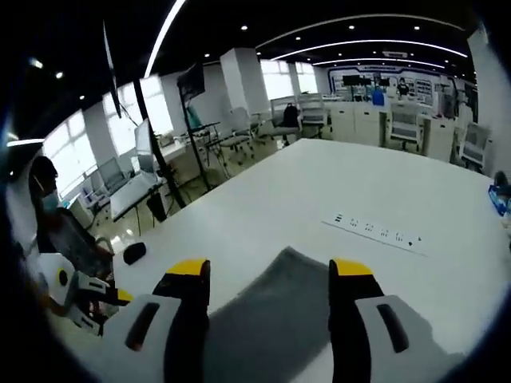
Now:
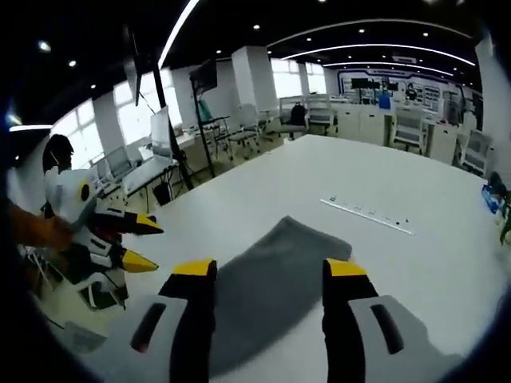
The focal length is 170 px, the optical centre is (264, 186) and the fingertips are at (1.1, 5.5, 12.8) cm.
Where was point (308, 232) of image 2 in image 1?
[312, 265]
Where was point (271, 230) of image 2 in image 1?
[270, 266]
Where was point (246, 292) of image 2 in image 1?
[247, 339]
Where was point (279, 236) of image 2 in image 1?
[279, 272]
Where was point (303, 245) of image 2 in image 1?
[306, 281]
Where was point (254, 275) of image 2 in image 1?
[254, 320]
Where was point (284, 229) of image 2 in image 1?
[285, 263]
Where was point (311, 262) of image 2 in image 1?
[317, 301]
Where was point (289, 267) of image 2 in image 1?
[292, 309]
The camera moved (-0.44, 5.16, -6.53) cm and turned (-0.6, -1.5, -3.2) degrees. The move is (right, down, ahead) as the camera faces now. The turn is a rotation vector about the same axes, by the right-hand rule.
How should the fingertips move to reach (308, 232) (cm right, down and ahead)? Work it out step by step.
In image 1: (312, 265)
Lens distortion: too large to triangulate
Depth ≈ 34.9 cm
Right of the camera ≈ 9.5 cm
Down from the camera ≈ 10.0 cm
From the fingertips = (right, down, depth) − fingertips = (9.5, 10.0, 34.9) − (1.1, 5.5, 12.8) = (8.4, 4.5, 22.1) cm
If I closed now, would that point be between the fingertips? no
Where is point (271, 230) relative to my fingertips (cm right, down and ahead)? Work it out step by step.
In image 1: (270, 266)
Lens distortion: too large to triangulate
Depth ≈ 38.2 cm
Right of the camera ≈ 1.5 cm
Down from the camera ≈ 10.3 cm
From the fingertips = (right, down, depth) − fingertips = (1.5, 10.3, 38.2) − (1.1, 5.5, 12.8) = (0.4, 4.8, 25.4) cm
If I closed now, would that point be between the fingertips? no
